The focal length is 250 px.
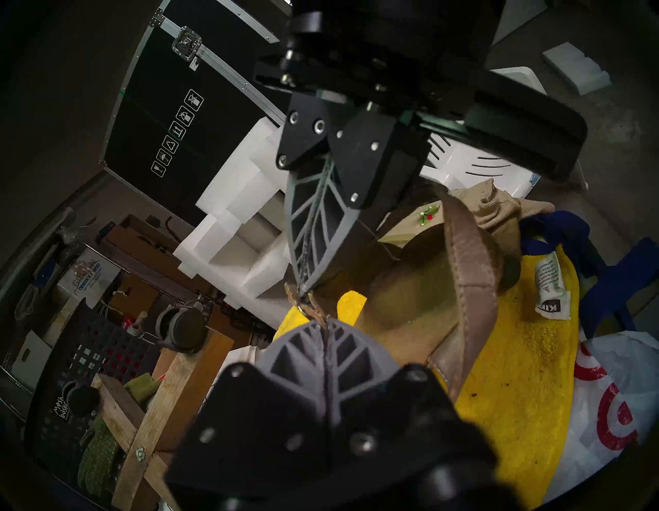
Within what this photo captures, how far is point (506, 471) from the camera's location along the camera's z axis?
3.84 inches

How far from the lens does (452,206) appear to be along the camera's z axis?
4.20 inches

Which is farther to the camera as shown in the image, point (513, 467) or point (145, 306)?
point (145, 306)

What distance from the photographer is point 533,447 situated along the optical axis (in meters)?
0.099

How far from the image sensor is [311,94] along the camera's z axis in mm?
94

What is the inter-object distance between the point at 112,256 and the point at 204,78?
7.027 ft

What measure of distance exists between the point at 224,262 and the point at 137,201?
101.17 inches

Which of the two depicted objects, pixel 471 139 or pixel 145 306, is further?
pixel 145 306

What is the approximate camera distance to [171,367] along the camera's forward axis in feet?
0.870

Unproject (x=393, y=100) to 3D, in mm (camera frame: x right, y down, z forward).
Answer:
(22, -51, 80)

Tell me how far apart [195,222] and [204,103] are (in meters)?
0.660

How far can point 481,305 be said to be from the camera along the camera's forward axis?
9.7cm

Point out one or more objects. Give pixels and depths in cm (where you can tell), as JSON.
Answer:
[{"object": "footbed", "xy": [403, 296]}, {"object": "thin ankle strap", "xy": [305, 302], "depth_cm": 13.3}]

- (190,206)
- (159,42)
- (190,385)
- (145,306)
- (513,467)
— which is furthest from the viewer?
(145,306)

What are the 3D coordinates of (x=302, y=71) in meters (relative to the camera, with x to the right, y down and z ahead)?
(-0.008, -0.058, 0.074)

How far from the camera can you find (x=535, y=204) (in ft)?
0.715

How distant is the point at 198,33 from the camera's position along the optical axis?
75.9 cm

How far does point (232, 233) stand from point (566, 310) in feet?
3.269
